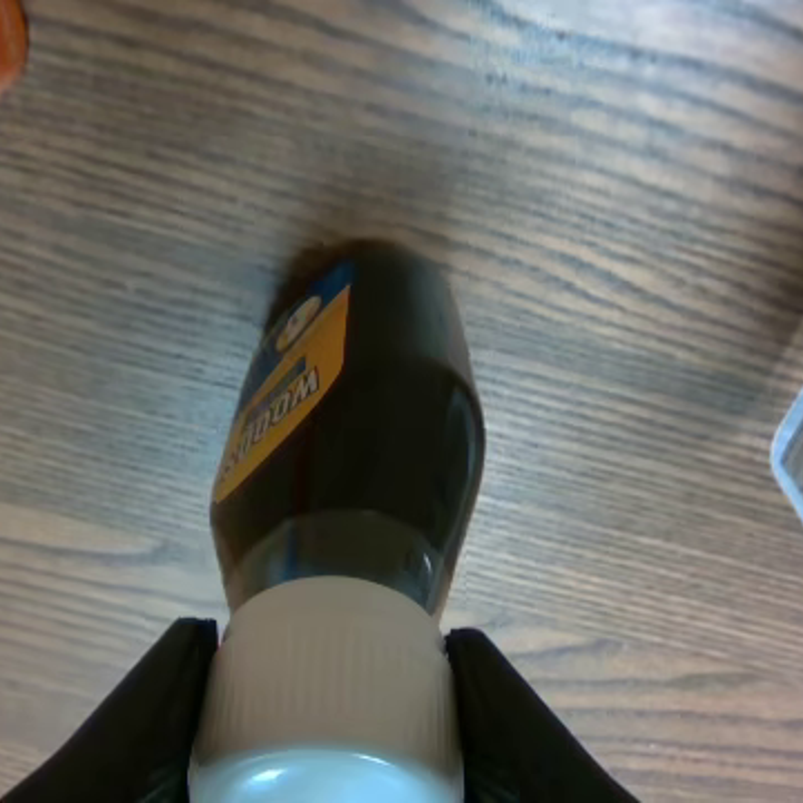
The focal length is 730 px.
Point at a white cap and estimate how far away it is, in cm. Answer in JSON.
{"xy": [331, 712], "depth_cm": 7.1}
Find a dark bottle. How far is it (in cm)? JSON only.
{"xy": [351, 469], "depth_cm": 10.4}
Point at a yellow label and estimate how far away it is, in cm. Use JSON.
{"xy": [302, 349], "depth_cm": 13.2}
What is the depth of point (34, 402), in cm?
18.5
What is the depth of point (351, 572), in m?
0.091
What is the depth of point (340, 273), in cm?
15.0
